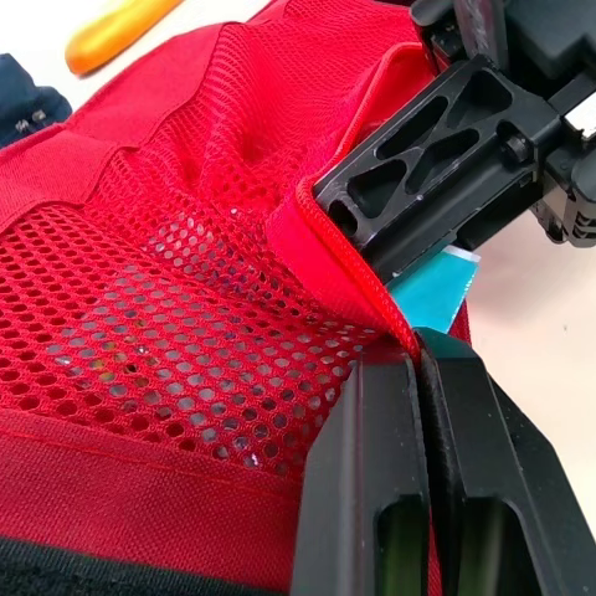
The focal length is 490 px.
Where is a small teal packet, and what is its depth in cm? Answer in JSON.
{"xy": [433, 286], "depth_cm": 10.3}
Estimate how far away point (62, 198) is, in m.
0.165
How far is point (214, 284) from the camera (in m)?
0.130
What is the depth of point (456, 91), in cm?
9.7
